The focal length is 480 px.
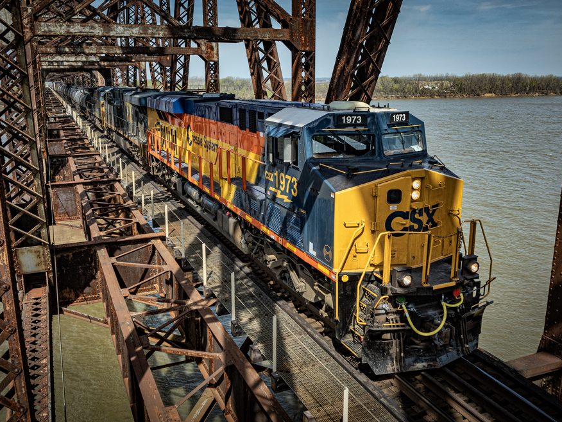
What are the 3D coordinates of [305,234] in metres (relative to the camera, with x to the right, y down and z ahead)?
(0.49, 0.46, 9.57)

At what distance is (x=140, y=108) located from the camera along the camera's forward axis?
25.2 m

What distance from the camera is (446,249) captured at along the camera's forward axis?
373 inches

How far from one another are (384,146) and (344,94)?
1388mm

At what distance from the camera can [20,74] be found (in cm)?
926

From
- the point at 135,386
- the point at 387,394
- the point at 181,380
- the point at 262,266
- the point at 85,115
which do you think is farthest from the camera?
the point at 85,115

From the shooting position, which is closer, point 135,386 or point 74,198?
point 135,386

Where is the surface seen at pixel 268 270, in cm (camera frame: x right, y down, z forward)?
(-32, 148, 1216)

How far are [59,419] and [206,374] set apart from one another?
10.2 feet

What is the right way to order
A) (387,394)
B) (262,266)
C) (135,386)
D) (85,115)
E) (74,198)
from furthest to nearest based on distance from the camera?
(85,115), (74,198), (262,266), (387,394), (135,386)

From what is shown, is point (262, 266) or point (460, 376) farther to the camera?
point (262, 266)

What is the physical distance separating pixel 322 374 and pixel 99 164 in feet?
48.8

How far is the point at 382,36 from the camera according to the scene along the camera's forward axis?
9133 millimetres

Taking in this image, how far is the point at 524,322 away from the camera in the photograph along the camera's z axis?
43.5 ft

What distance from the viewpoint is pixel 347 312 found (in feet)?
28.7

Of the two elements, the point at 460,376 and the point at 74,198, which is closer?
the point at 460,376

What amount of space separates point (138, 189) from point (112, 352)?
40.7 feet

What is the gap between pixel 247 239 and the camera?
12.8 metres

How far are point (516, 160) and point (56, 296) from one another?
31.5m

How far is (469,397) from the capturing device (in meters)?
7.93

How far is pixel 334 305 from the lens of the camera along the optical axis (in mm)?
8923

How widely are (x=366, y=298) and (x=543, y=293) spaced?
9.16 m

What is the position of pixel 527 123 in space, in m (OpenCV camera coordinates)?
(27.55, -9.77, 54.64)
